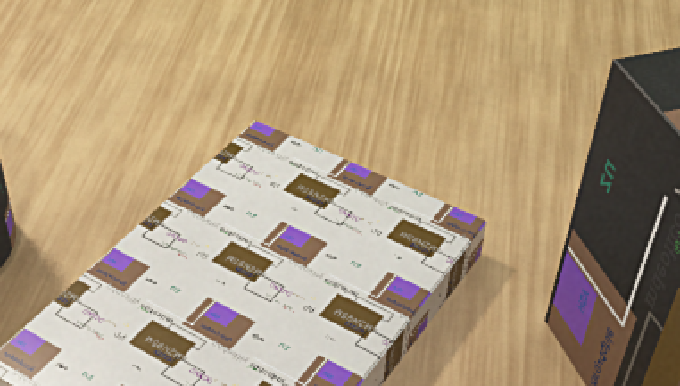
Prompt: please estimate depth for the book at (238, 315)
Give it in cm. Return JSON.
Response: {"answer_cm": 50.7}

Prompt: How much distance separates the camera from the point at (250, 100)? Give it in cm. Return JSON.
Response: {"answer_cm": 67.1}

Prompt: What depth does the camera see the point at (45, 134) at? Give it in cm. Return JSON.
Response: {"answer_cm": 63.9}

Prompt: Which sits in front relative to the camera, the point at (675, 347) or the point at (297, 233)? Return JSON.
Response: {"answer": "point at (675, 347)"}

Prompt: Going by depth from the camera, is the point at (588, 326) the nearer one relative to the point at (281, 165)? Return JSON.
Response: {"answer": true}

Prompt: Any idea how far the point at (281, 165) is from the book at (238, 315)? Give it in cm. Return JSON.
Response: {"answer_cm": 11.0}

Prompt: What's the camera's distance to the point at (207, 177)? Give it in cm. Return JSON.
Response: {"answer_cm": 57.8}

